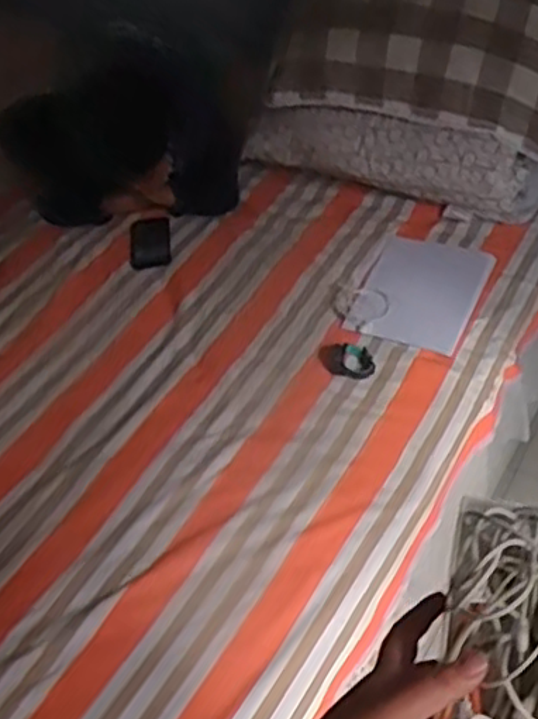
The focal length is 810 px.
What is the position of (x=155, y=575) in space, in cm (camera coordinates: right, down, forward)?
(-16.3, 31.2, 115.2)

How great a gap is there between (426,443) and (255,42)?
3.597ft

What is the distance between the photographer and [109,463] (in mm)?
1315

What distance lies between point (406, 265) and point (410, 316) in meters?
0.135

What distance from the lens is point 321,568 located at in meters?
1.107

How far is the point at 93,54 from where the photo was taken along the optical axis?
6.083 ft

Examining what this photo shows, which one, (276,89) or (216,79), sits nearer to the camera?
(276,89)

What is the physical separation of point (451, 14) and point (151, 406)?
85.9 cm

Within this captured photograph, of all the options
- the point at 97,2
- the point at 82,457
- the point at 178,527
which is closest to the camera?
the point at 178,527

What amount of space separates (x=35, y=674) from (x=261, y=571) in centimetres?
32.8

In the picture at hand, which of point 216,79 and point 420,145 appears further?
point 216,79

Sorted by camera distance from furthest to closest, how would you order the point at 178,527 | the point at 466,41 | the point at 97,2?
the point at 97,2 → the point at 466,41 → the point at 178,527

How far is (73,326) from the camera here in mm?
1530

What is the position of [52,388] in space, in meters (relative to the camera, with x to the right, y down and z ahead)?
(-0.364, 0.056, 1.436)

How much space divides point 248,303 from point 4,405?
0.460 meters

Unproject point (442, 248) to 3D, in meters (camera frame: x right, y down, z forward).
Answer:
(0.336, -0.208, 1.574)

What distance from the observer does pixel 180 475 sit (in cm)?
127.9

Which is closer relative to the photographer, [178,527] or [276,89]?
[178,527]

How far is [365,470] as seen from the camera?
1.233 m

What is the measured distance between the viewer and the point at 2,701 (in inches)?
40.84

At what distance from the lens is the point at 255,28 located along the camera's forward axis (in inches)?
75.98

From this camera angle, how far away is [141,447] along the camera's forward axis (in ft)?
4.343

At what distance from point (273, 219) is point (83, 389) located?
0.545 m
